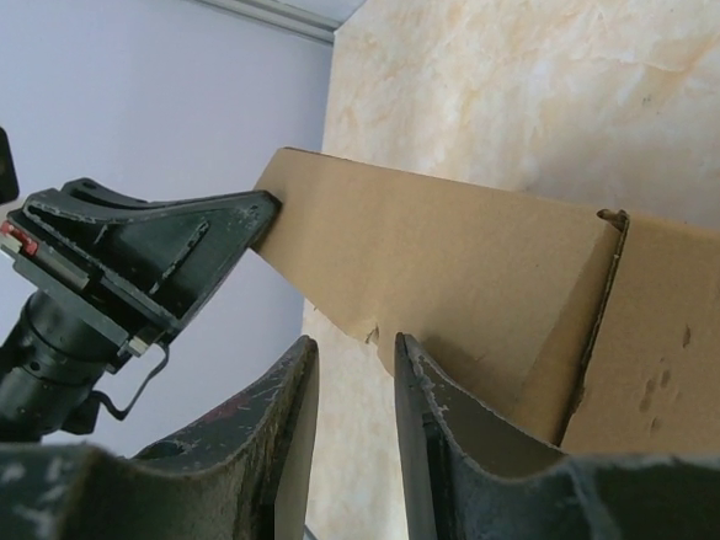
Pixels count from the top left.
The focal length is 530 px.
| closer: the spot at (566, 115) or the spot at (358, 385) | spot at (566, 115) |
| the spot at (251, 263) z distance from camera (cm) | 80 |
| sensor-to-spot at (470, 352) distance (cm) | 14 |
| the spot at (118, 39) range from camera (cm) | 73 |
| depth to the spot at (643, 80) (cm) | 31 |
